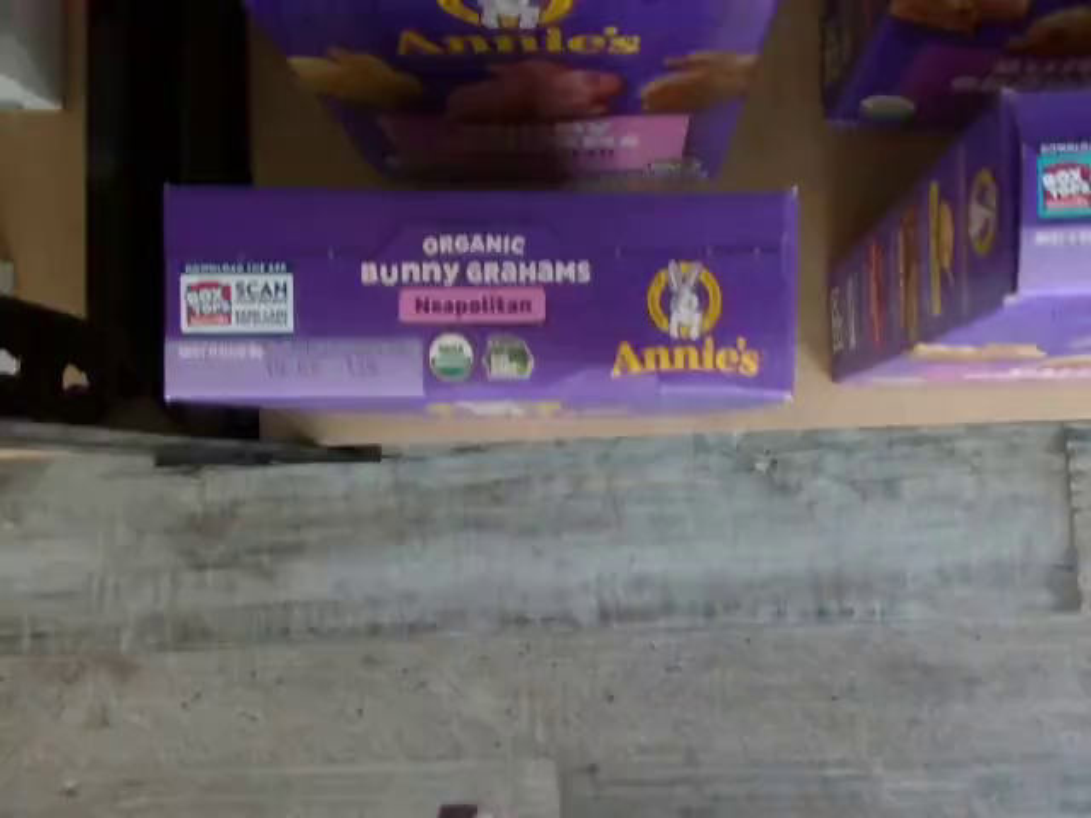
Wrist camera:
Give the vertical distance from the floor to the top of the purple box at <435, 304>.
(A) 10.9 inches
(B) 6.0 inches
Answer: A
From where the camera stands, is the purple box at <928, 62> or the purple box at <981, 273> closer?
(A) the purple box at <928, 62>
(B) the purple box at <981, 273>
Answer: B
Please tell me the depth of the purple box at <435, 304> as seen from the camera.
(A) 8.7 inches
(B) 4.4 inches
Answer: A
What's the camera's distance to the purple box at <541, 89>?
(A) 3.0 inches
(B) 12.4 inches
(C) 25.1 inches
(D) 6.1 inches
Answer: B
